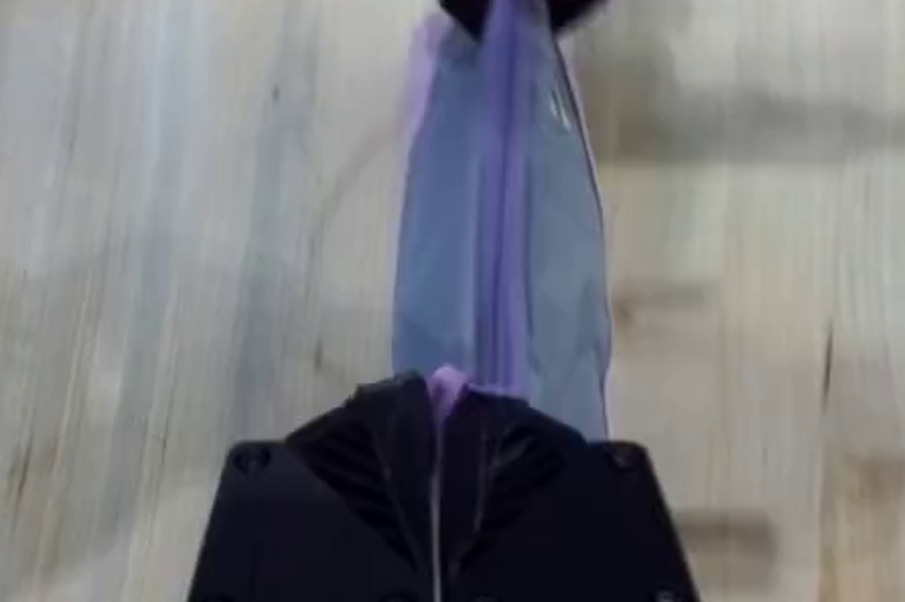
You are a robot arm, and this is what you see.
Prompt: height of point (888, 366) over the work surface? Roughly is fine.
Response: About 0 millimeters.

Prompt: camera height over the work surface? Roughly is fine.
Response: About 313 millimeters.

